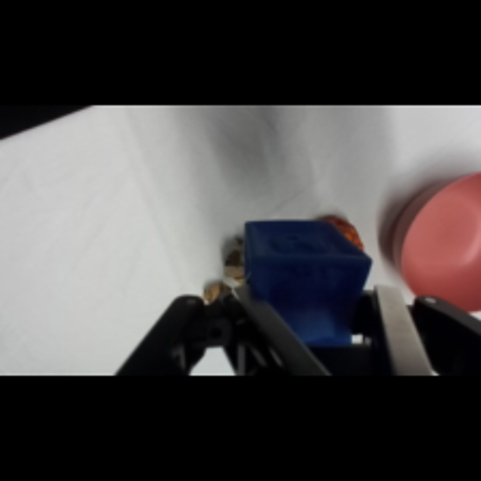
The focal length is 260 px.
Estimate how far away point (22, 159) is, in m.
0.342
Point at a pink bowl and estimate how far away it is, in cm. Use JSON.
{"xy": [439, 237], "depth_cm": 35.5}
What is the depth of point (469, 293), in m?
0.346
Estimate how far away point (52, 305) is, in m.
0.405
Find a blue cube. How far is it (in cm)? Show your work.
Position in the image: (312, 273)
Edge pixels: (250, 283), (363, 283)
Size in the image = 363 - 250 = 113 px
Actual size ≈ 5.0 cm
Distance = focal length * actual size / size in the image = 260 * 5.0 / 113 = 11.5 cm
